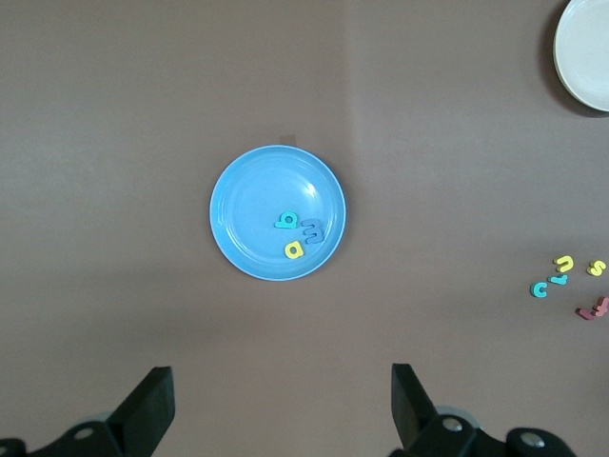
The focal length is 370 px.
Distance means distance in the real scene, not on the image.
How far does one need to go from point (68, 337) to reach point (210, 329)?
219mm

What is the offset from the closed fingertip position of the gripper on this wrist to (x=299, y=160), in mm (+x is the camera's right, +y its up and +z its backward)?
(-2, 169, -380)

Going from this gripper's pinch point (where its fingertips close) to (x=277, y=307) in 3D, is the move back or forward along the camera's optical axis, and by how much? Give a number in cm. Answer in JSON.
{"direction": "forward", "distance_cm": 41.0}

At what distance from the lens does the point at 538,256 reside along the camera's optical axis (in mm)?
583

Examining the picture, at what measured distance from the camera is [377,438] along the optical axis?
59.9 cm

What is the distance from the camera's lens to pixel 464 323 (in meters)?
0.588

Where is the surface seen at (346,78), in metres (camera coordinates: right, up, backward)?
(0.059, 0.230, -0.548)

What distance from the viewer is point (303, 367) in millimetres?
584

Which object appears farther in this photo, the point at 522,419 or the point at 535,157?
the point at 522,419

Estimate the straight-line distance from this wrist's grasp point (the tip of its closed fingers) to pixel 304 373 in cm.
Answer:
45.1

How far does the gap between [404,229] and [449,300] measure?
0.443ft

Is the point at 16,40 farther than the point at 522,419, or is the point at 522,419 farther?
the point at 522,419

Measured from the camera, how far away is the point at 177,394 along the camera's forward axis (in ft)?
1.904

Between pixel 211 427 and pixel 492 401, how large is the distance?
0.459m

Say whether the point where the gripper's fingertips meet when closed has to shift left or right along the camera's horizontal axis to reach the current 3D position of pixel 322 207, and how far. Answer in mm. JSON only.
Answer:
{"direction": "right", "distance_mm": 32}

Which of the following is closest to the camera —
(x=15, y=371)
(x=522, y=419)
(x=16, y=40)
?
(x=16, y=40)

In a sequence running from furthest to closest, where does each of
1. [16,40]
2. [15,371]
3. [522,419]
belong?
[522,419]
[15,371]
[16,40]

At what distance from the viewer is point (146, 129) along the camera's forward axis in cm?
54.3

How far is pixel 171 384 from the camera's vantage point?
0.151m

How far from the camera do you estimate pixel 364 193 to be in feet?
1.850

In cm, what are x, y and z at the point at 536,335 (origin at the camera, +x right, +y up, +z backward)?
(37.2, -16.7, -59.4)

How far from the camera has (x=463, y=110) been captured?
55.9 centimetres

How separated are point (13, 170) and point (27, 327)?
23.7 centimetres

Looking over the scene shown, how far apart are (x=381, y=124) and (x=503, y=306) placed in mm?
349

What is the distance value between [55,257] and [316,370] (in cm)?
43.7

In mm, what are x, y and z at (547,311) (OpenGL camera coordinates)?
(389, -128, -592)
